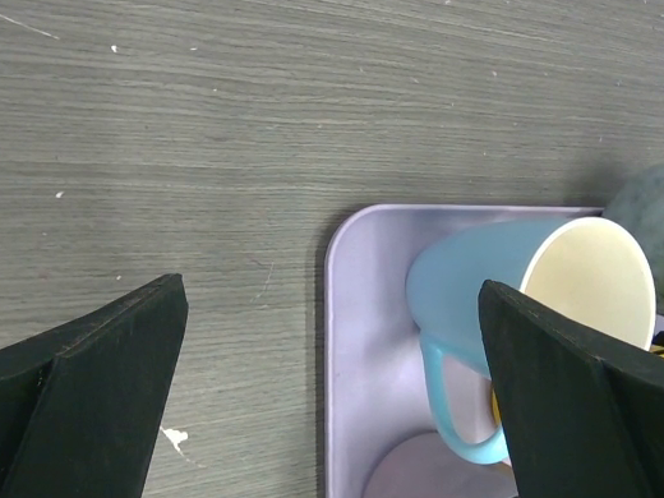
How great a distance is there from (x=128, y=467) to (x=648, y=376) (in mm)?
103

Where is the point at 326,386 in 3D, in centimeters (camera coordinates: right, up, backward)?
(-0.3, -7.3, -26.9)

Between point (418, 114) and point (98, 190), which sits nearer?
point (98, 190)

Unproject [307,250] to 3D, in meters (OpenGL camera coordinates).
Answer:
(-0.013, -0.001, -0.270)

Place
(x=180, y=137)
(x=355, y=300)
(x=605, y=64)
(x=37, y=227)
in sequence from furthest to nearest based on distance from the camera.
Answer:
1. (x=605, y=64)
2. (x=355, y=300)
3. (x=180, y=137)
4. (x=37, y=227)

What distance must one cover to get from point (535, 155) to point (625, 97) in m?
0.101

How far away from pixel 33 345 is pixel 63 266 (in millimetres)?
150

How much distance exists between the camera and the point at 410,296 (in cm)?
28.4

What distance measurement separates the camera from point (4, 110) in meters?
0.215

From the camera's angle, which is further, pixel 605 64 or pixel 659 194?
pixel 605 64

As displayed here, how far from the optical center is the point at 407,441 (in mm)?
289

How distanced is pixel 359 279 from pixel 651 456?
212 millimetres

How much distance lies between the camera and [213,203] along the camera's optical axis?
0.822 feet

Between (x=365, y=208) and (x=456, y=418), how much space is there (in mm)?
144

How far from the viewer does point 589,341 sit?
9.5 centimetres

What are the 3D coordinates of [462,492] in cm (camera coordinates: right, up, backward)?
(6.0, -11.1, -22.9)

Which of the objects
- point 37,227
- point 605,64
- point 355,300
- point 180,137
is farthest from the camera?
point 605,64

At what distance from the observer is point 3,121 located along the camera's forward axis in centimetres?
21.5

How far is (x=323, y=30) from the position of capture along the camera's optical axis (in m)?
0.270

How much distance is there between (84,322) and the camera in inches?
4.08

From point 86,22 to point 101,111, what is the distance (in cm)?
4.1

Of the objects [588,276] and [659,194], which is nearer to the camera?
[588,276]

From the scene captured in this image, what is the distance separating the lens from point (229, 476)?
258mm
